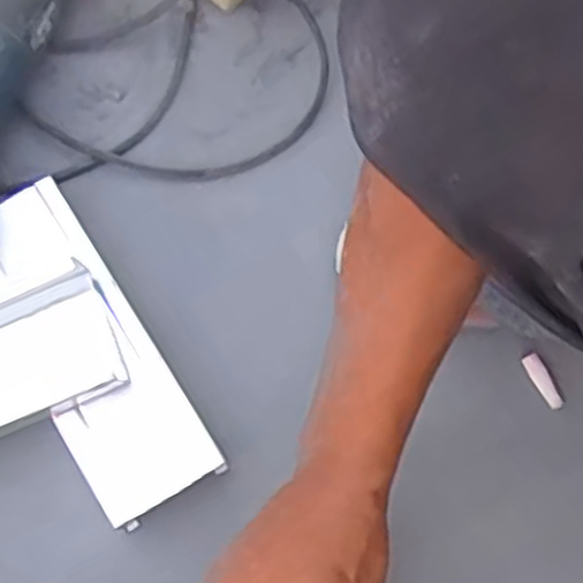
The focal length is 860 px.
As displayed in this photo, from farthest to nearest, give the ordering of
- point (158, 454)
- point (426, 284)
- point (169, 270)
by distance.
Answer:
point (169, 270), point (158, 454), point (426, 284)

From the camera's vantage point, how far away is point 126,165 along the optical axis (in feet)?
1.954

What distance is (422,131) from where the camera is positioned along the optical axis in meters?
0.187

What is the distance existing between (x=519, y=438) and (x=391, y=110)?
0.397 m

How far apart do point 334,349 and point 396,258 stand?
0.195 ft

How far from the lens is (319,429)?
1.445ft

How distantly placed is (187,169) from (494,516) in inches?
11.98

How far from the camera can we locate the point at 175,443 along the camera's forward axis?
0.504 metres

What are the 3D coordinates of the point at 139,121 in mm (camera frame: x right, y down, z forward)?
(-107, -119, 606)

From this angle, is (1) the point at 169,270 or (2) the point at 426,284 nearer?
(2) the point at 426,284

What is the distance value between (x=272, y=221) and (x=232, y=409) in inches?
5.25

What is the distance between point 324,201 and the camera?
1.997ft

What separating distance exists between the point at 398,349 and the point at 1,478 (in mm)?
286

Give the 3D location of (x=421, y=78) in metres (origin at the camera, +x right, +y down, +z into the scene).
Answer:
(0.026, -0.043, 0.179)

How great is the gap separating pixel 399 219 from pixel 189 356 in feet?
0.704

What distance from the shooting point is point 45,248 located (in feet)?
1.847

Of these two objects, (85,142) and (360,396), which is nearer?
(360,396)

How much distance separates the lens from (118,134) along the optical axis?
0.602 metres

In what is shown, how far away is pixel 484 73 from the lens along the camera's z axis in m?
0.164

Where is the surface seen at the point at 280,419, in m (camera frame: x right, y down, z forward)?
(-0.008, 0.085, 0.565)

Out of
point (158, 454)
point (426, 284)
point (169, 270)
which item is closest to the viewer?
point (426, 284)

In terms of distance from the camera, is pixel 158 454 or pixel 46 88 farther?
pixel 46 88

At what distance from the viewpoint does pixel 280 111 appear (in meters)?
0.615
